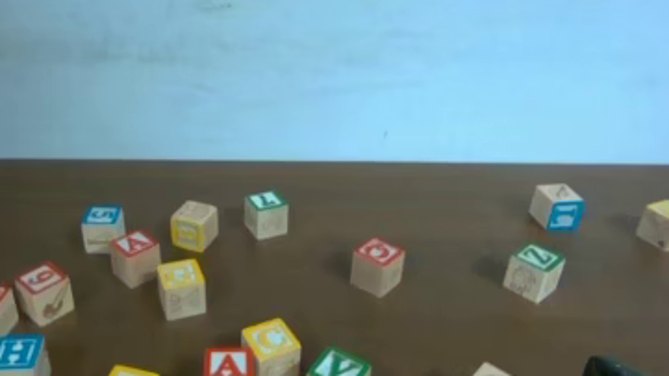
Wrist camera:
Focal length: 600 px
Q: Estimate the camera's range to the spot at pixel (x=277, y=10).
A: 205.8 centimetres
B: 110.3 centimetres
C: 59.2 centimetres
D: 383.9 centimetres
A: C
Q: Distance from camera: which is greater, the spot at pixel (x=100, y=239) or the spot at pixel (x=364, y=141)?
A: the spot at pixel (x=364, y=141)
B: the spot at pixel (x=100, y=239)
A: A
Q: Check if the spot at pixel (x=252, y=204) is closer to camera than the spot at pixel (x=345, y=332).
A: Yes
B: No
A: B
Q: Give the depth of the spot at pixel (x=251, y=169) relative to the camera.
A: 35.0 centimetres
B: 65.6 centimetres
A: B
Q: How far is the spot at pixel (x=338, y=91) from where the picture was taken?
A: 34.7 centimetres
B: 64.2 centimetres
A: B
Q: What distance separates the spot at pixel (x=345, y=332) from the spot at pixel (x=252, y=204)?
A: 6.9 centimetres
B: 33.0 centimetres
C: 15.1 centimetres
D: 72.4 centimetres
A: C
